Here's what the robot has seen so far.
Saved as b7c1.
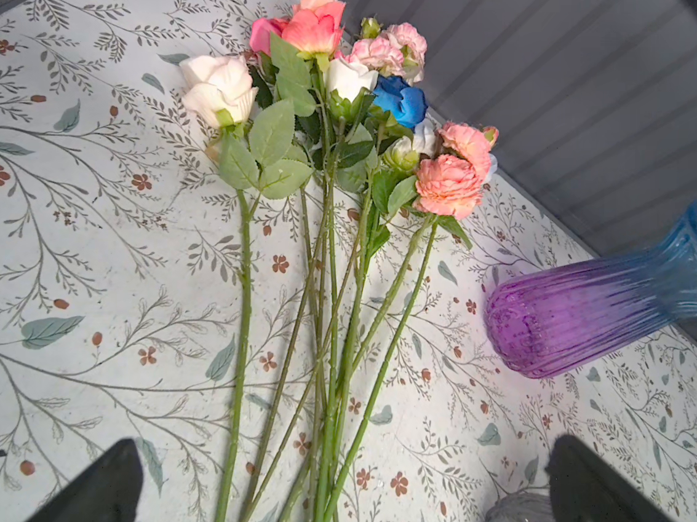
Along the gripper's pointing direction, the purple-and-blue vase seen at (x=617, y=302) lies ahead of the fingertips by twenty-four centimetres.
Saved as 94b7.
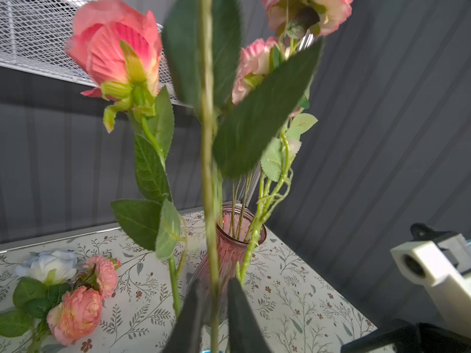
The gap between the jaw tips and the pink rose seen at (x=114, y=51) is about fifteen centimetres.
